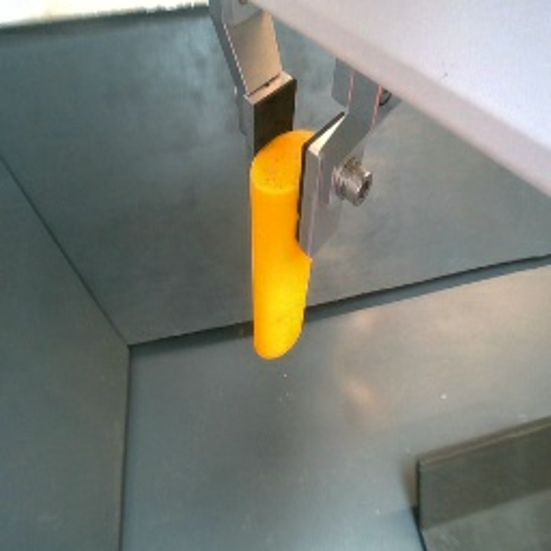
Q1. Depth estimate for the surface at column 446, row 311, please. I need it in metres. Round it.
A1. Somewhere near 0.32 m.

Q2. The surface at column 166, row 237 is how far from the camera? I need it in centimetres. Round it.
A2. Roughly 29 cm from the viewpoint.

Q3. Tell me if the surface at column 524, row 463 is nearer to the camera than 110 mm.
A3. No

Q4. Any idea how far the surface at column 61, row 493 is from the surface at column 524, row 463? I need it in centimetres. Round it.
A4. I get 31 cm.

